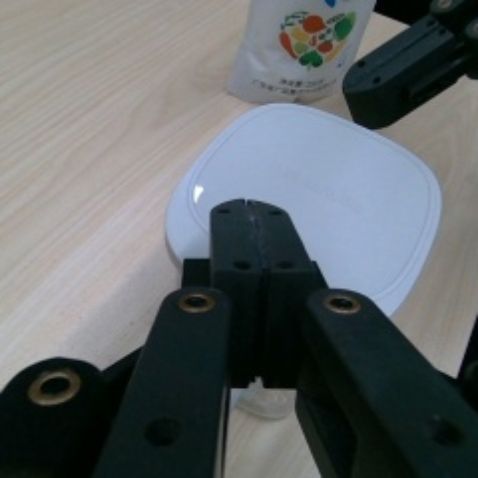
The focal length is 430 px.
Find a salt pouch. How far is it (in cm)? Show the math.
Pixel: (297, 50)
Endpoints: (238, 51), (355, 51)
Apparent size = 355 - 238 = 117 px
Real size ~ 8.5 cm
Depth = focal length * real size / apparent size = 430 * 8.5 / 117 = 31.2 cm
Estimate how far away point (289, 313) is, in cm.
8.2
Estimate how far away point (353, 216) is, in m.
0.12
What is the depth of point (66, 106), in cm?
32.1
